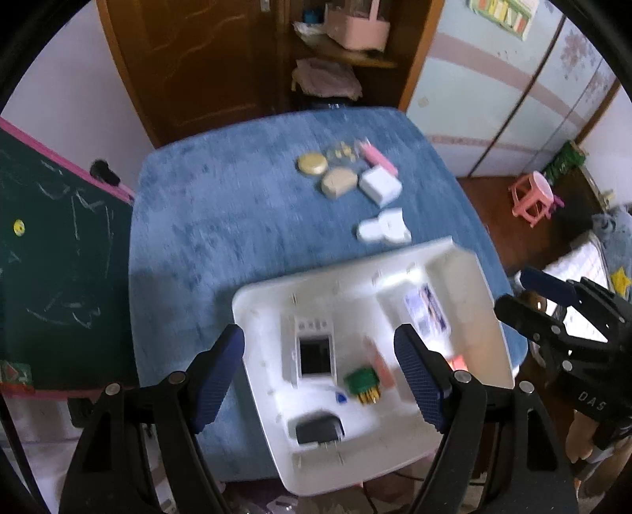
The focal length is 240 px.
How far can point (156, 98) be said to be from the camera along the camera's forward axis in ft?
2.946

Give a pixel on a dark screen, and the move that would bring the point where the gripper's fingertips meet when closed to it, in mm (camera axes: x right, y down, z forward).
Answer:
[314,352], offset (-3, 74, 157)

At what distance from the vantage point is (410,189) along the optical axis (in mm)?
423

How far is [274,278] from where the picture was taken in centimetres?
34.5

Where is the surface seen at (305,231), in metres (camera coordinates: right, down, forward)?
(-0.018, -0.052, 0.376)

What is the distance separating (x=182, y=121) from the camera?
112.4cm

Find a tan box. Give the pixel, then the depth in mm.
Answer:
(339,183), 386 mm

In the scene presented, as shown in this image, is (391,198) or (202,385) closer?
(202,385)

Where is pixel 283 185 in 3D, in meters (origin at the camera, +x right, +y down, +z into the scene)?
(-0.058, -0.138, 0.407)

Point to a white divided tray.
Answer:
(269, 301)

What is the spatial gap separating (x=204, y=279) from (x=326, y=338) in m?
0.199

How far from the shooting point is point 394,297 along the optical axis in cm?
34.4

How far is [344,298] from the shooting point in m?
0.340

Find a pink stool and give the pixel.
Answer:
[533, 196]

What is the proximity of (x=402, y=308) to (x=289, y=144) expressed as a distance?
0.373m

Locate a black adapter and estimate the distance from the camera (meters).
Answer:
[318,431], 0.252 meters

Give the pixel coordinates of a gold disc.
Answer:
(312,163)

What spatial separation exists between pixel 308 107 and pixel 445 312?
41.18 inches

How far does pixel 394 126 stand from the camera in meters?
0.493

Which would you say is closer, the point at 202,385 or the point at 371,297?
the point at 202,385

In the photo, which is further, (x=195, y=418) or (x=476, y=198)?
(x=476, y=198)

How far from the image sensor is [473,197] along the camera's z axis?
4.334 feet

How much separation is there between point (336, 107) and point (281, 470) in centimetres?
121.5
